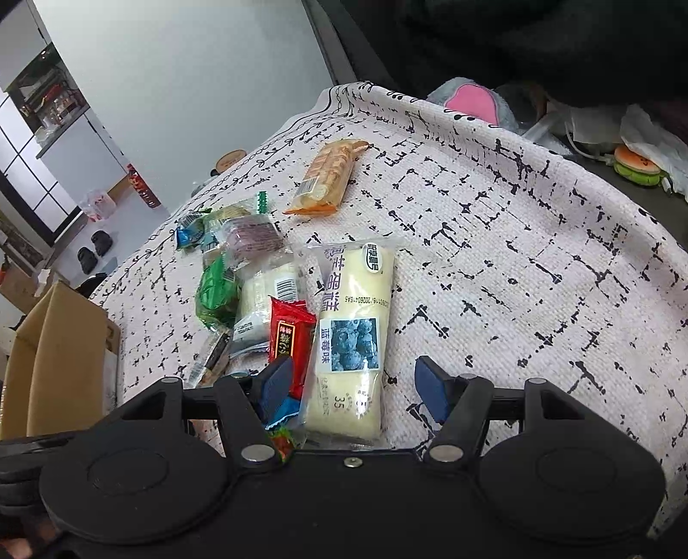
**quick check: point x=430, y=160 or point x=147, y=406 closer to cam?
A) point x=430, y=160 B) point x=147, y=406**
B

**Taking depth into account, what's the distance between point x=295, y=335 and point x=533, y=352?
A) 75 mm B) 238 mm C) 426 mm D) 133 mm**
D

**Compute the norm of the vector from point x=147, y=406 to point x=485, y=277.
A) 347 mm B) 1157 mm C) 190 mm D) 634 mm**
C

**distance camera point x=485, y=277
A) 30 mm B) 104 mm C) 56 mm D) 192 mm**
D

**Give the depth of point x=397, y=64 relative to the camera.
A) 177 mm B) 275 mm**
B

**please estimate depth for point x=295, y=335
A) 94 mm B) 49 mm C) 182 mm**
C

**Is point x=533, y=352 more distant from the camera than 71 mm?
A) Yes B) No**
A

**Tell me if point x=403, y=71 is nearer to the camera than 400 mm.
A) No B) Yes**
B

